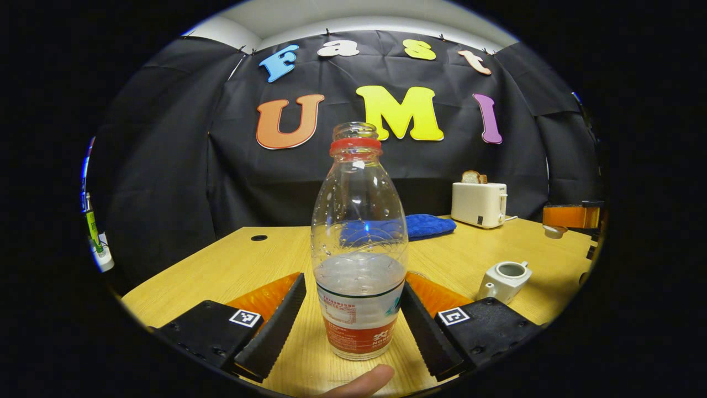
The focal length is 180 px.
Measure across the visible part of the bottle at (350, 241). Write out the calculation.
Real size: about 6.1 cm
Edges: (311, 241), (407, 241)
Size in the image = 407 - 311 = 96 px
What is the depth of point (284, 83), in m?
0.582
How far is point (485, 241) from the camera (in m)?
0.340
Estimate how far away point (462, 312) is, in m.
0.062
